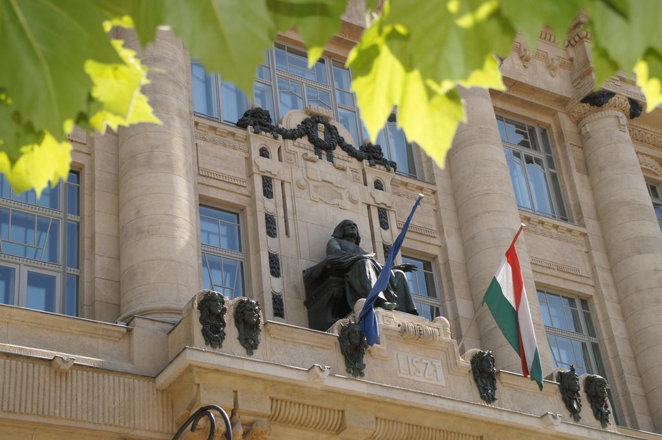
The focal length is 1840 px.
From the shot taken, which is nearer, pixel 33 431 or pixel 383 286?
pixel 33 431

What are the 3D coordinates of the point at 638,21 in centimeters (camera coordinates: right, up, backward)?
(108, 69, -643)

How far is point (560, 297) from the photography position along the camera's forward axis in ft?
133

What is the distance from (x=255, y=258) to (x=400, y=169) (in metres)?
7.82

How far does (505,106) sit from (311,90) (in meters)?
7.18

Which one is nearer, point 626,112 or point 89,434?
point 89,434

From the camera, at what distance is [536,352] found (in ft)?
100

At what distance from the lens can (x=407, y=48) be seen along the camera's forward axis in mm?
6859

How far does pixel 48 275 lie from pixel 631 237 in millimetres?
16626

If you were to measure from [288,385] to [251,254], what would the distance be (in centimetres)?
685

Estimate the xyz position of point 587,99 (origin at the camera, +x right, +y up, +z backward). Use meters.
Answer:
(6.30, 2.95, -44.98)

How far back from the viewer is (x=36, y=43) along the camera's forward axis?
6696mm

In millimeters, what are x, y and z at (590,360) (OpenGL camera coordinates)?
(5543, -2989, -39193)

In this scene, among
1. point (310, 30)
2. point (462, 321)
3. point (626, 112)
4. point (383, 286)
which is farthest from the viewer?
point (626, 112)

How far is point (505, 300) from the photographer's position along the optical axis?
31842 mm

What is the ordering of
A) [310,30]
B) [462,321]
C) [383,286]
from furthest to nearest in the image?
1. [462,321]
2. [383,286]
3. [310,30]

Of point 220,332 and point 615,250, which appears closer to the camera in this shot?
point 220,332

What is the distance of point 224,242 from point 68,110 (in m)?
26.5

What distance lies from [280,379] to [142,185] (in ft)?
20.0

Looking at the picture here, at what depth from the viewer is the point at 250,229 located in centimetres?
3358

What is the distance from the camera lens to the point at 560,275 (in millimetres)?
40426

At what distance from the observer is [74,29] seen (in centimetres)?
675

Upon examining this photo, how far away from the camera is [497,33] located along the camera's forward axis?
6.80 m
